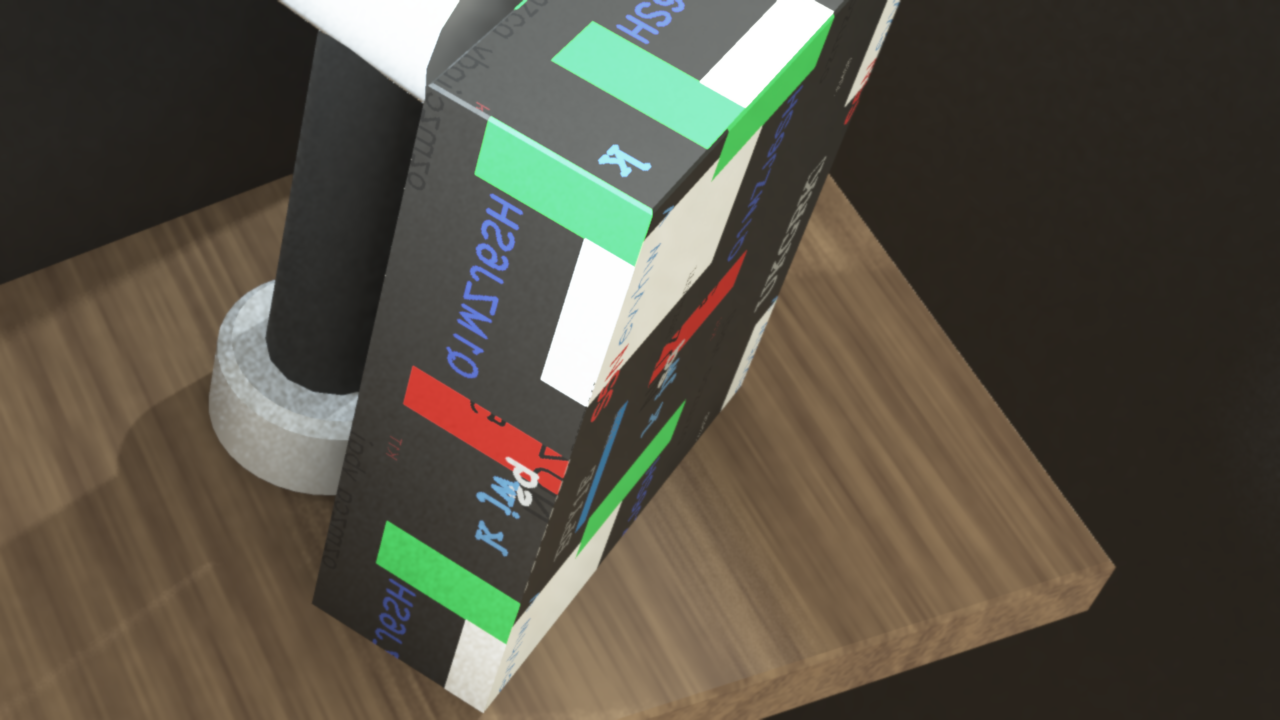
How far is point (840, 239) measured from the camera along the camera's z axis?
835 millimetres

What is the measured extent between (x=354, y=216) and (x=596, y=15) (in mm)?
111

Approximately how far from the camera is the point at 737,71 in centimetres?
54.9

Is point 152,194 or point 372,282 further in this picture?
point 152,194

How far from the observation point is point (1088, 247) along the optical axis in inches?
48.89

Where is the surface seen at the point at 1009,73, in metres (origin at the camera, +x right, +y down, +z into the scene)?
(0.210, -0.163, 1.270)

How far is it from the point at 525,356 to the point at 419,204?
47 millimetres

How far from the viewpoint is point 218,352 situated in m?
0.69

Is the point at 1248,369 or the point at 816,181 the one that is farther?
the point at 1248,369

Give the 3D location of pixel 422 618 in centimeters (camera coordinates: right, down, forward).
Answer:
(-6.3, 7.5, 64.5)

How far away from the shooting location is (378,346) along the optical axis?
1.914 ft

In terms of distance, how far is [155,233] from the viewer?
75.5cm

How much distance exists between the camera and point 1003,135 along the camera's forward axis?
1.29 m

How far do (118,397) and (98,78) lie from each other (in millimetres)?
100

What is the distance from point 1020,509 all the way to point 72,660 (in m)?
0.32

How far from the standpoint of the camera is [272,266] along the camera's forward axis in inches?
29.81

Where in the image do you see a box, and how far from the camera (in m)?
(573, 302), 0.538 m

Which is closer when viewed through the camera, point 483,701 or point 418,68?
point 418,68
